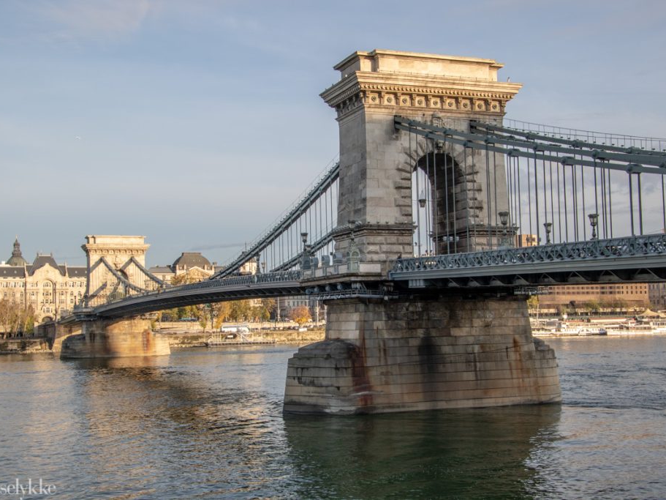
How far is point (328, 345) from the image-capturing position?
42.3m

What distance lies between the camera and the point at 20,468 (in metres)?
35.1

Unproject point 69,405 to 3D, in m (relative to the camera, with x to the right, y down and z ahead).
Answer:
(-16.34, 9.59, 55.50)

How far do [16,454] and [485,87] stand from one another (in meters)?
28.1

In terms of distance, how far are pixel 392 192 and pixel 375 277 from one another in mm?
4598

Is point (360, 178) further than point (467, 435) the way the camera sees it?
Yes

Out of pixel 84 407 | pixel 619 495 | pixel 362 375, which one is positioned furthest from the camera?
pixel 84 407

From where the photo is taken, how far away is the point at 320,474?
1258 inches

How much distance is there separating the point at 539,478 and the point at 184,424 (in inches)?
823

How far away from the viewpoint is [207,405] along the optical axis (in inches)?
2071

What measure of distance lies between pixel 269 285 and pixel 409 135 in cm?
1665

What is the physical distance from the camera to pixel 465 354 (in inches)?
1717

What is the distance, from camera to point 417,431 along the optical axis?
124 feet

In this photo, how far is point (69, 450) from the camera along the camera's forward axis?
128 ft

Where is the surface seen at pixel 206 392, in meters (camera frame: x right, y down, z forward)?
(-8.60, 9.64, 60.95)

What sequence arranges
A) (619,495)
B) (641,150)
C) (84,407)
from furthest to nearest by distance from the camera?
(84,407)
(641,150)
(619,495)

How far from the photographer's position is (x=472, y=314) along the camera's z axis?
145 ft

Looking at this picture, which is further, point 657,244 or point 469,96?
point 469,96

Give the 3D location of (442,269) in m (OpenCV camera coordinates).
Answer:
(4.71, 0.82, 38.57)

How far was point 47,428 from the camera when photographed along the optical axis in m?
45.7

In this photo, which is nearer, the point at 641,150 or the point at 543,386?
the point at 641,150

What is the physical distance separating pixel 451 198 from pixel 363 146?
20.1ft

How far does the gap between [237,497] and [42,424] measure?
70.4 ft
